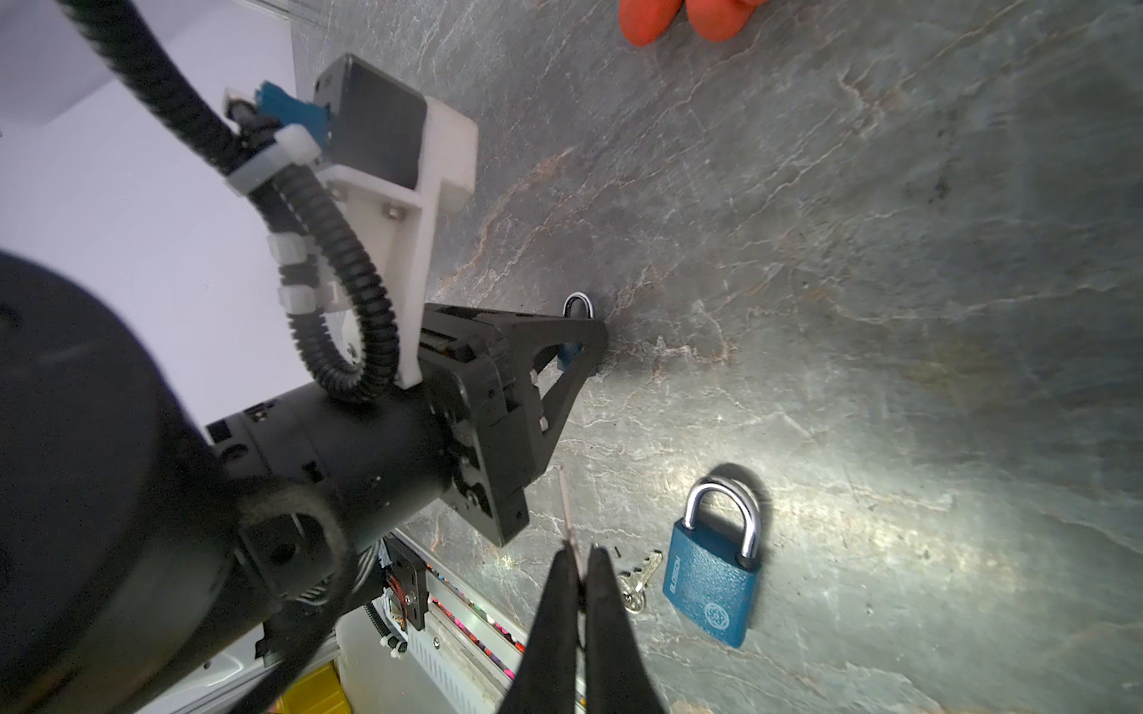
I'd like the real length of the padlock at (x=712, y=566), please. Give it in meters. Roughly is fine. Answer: 0.06
